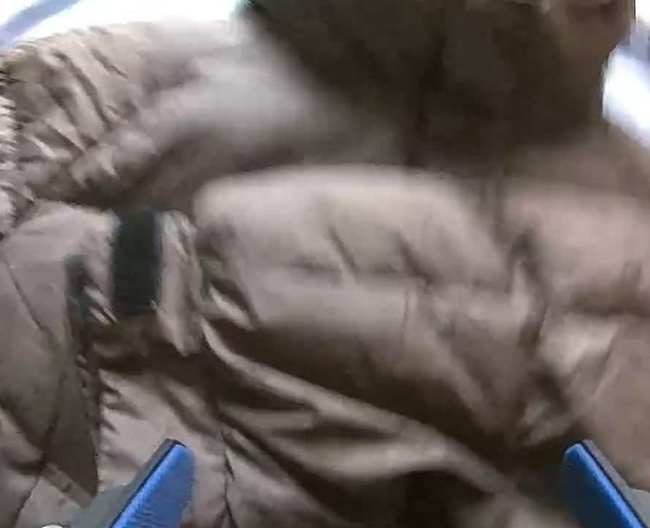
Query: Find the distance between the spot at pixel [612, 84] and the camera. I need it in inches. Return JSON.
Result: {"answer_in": 13}
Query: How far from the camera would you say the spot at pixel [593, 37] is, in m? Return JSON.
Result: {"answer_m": 0.21}
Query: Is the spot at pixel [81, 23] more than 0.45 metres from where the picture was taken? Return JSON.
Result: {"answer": false}
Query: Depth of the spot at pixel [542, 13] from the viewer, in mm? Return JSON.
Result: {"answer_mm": 190}
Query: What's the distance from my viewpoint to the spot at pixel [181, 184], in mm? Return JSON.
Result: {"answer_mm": 192}
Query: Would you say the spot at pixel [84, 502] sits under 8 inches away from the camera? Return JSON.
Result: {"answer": true}
